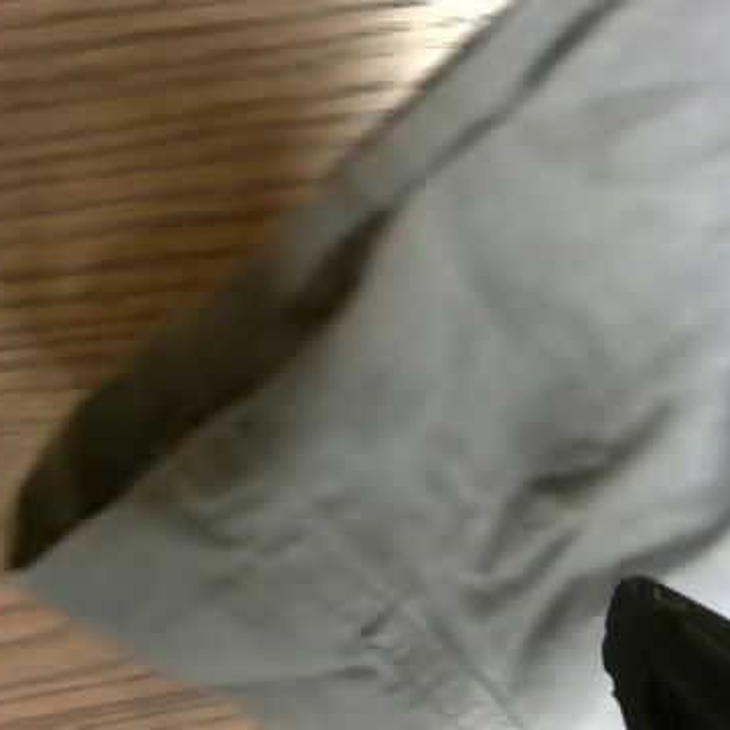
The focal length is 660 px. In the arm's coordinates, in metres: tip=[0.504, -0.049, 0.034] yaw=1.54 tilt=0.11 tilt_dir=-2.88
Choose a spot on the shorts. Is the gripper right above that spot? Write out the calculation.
Shorts: at (621, 305)
Where the gripper would land: (300, 469)
Offset right in the image ≈ 0.057 m
Offset up in the image ≈ 0.035 m
Image right, in the arm's axes = (cos(yaw), sin(yaw)) = (cos(1.54), sin(1.54)) = (0.031, 1.000)
Image up, in the arm's axes = (-sin(yaw), cos(yaw)) = (-1.000, 0.031)
Move = offset right × image right + offset up × image up = 0.057 × (0.031, 1.000) + 0.035 × (-1.000, 0.031) = (-0.033, 0.058) m
New position = tip + move = (0.504, -0.049) + (-0.033, 0.058) = (0.471, 0.009) m
Length of the move = √((-0.033)² + 0.058²) = 0.067 m
Lined up (within 0.02 m)? 0.067 ≥ 0.02, so no
